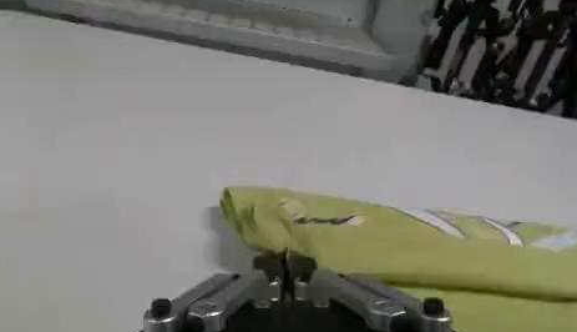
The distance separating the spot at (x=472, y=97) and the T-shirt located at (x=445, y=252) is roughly 98.8cm.
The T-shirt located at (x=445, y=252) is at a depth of 26.2cm.
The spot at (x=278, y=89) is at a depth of 48.3cm.
